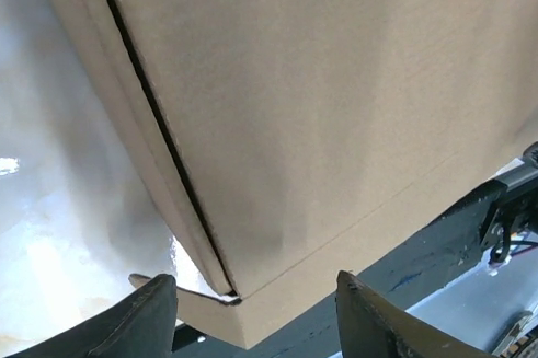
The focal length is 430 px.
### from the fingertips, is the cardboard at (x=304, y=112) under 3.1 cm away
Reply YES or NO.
NO

